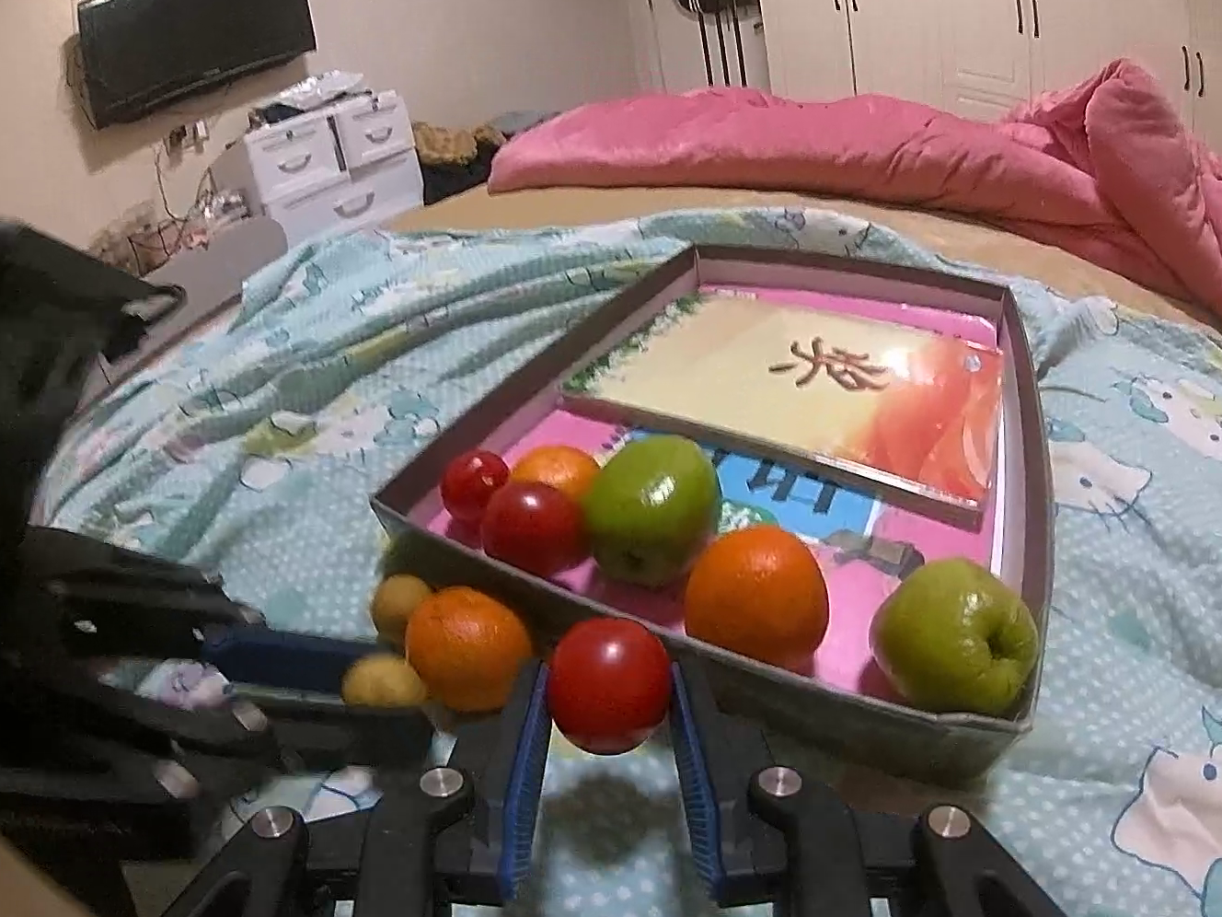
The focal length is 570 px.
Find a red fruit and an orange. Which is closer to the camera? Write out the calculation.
Red fruit: at (611, 686), depth ≈ 10.5 cm
Orange: at (755, 596), depth ≈ 13.5 cm
Comparison: 10.5 < 13.5
Answer: red fruit
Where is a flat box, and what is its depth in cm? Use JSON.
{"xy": [813, 400], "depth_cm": 23.3}
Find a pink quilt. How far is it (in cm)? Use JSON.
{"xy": [896, 152], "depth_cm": 50.6}
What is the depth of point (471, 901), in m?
0.066
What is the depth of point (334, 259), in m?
0.555
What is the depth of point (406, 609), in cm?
17.8
